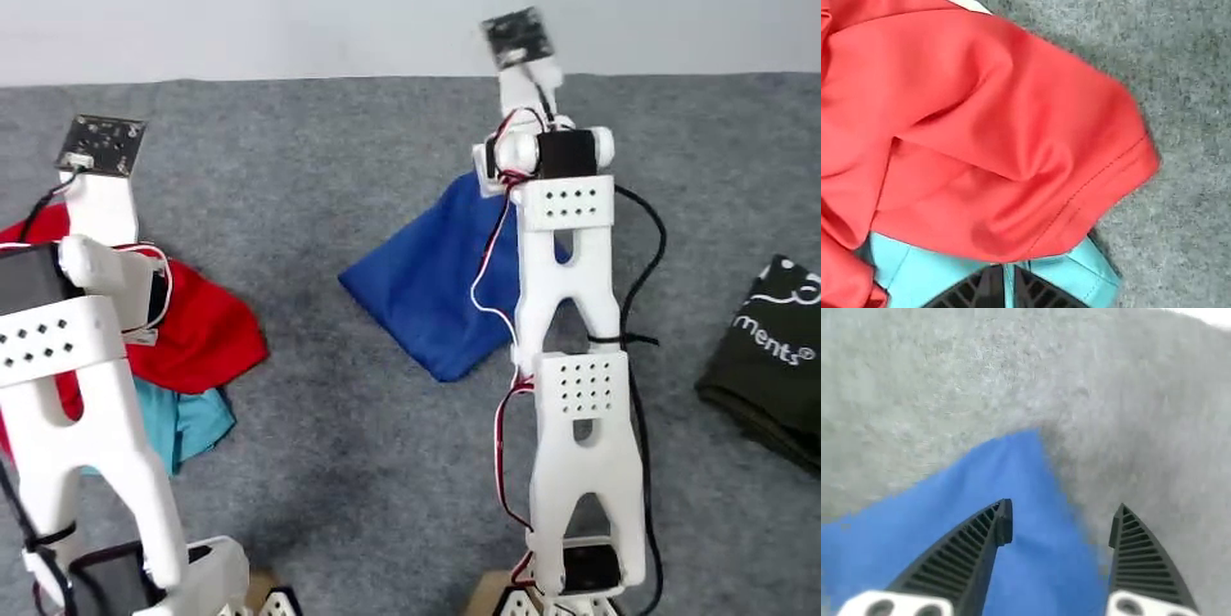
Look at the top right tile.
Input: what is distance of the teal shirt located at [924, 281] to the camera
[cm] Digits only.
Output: 23.1
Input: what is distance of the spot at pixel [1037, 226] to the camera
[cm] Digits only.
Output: 23.6
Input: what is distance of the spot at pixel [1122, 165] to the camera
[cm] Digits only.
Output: 24.8
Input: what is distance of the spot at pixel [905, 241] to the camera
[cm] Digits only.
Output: 21.3
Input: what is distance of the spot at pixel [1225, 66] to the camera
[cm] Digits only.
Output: 25.4
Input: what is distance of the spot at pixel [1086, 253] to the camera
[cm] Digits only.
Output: 24.5
